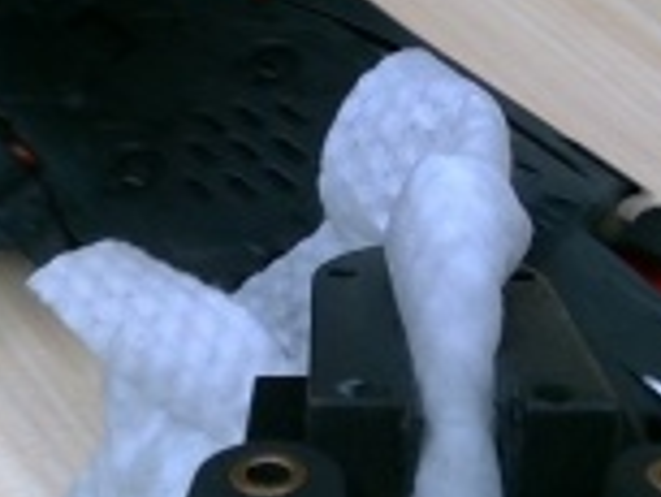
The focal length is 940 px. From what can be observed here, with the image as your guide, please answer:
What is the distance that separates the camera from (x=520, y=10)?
200mm

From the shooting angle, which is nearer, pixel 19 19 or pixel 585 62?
pixel 19 19

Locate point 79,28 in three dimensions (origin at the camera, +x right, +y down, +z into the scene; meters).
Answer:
(-0.043, -0.038, 0.161)

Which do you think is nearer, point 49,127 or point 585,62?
point 49,127

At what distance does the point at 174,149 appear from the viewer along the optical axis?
0.151 metres

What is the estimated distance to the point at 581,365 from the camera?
7.5 cm

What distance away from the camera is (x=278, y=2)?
6.49 inches

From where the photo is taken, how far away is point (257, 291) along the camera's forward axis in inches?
4.69

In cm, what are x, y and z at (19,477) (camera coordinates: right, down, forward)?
(-4.9, 3.6, 14.6)

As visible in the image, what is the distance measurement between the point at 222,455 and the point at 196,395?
0.029 metres

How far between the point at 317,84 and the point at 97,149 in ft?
0.122

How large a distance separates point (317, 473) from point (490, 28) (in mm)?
148

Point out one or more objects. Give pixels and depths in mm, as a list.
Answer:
- white cloth wipe (429, 274): 84 mm

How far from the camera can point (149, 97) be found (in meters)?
0.155

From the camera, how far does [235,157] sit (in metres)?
0.145

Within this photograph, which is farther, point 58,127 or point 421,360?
point 58,127

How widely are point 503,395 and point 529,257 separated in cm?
3.1

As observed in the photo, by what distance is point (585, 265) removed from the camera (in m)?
0.103
